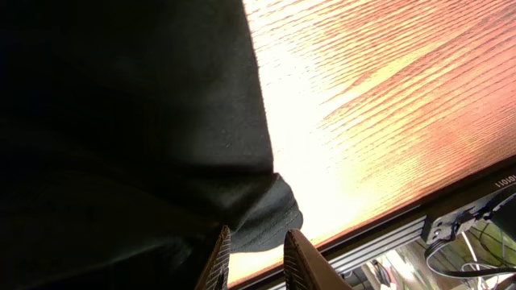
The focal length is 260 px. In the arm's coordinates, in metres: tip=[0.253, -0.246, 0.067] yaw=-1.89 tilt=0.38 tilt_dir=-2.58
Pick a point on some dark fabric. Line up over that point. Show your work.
Dark fabric: pixel (137, 154)
Where the gripper would land: (220, 127)
Offset right in the picture ≈ -0.047 m
Offset up in the picture ≈ -0.009 m
Picture right, in the arm's axes = (cos(yaw), sin(yaw)) = (cos(-1.89), sin(-1.89)) = (-0.314, -0.949)
Picture up, in the arm's axes = (-sin(yaw), cos(yaw)) = (0.949, -0.314)
Move = offset right * picture right + offset up * picture up = -0.047 * (-0.314, -0.949) + (-0.009) * (0.949, -0.314) = (0.006, 0.047) m
Target = tip + move = (0.253, -0.246) + (0.006, 0.047) = (0.259, -0.199) m
Length of the move = sqrt(0.006^2 + 0.047^2) = 0.047 m
Lined up before moving (within 0.02 m)? 0.047 >= 0.02, so no
